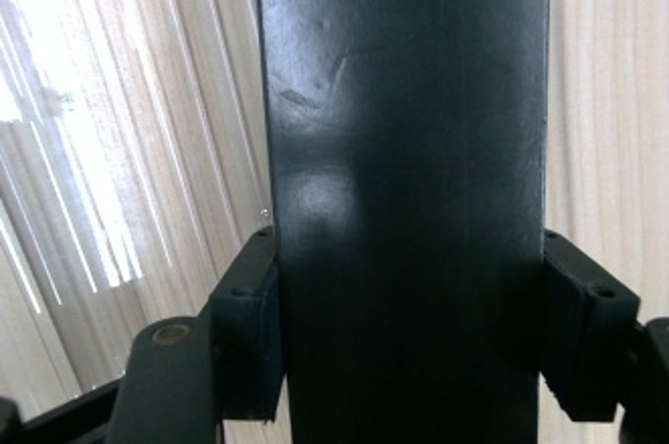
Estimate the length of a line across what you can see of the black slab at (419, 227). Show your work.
Physical span ≈ 4.8 cm
Edges: (277, 227), (540, 227)
Span in the image = 540 − 277 = 263 px
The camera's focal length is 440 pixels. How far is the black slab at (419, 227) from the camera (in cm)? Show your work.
Depth = focal length × physical span ÷ span in the image = 440 × 4.8 ÷ 263 = 8.0 cm
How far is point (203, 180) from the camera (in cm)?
13.3
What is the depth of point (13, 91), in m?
0.117
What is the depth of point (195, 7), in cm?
12.3
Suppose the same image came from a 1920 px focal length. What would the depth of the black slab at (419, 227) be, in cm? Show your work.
Depth = focal length × physical span ÷ span in the image = 1920 × 4.8 ÷ 263 = 35.0 cm
